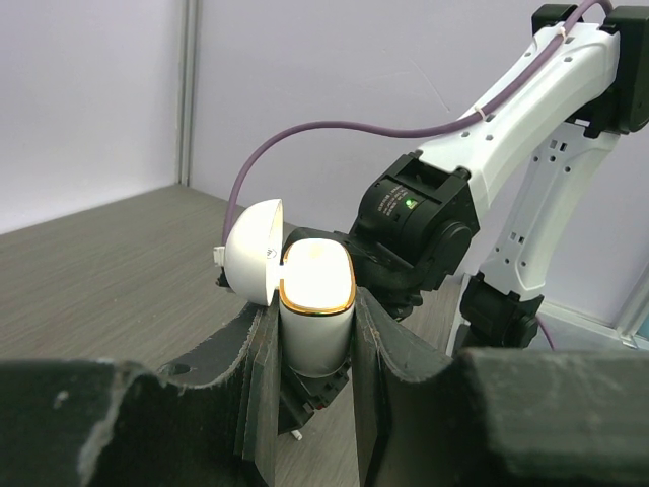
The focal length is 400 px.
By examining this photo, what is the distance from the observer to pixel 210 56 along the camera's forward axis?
0.88 metres

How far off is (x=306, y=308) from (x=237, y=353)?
0.03 metres

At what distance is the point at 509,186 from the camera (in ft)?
2.40

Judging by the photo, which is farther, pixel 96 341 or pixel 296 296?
pixel 96 341

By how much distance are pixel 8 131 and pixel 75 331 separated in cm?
37.7

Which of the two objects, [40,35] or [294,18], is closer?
[40,35]

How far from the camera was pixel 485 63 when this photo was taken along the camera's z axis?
0.67 m

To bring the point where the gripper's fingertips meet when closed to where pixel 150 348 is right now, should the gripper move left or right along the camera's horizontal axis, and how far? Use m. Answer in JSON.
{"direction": "left", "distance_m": 0.207}

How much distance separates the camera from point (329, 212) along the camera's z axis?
88.2 cm

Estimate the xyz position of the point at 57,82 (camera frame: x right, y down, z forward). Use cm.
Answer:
(-45.4, -27.6, 66.6)

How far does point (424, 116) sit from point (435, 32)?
0.14m

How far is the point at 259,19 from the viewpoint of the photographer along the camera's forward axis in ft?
2.66

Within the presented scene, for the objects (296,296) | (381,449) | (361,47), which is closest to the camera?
(381,449)

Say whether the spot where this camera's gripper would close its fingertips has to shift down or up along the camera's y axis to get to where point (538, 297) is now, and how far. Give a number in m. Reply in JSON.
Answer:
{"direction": "down", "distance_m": 0.043}

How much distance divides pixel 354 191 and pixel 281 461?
57.3 centimetres

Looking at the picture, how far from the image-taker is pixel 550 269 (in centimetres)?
74.6

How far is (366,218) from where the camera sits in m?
0.31

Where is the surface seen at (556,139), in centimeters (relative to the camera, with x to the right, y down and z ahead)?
(22.8, -10.5, 39.1)

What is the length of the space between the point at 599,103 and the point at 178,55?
83.9cm

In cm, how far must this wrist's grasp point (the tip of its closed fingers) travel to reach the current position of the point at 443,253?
15.3

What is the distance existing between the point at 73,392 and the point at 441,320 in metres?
0.67

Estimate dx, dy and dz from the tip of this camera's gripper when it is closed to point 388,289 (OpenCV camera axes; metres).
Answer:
(0.048, 0.012, 0.130)

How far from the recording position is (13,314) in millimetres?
482

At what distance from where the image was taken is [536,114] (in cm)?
30.2

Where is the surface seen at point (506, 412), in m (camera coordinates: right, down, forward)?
(0.014, 0.013, 0.031)

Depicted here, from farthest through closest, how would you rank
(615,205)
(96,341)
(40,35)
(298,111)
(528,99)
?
(298,111) > (615,205) > (40,35) > (96,341) > (528,99)

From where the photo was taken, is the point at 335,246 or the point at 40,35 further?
the point at 40,35
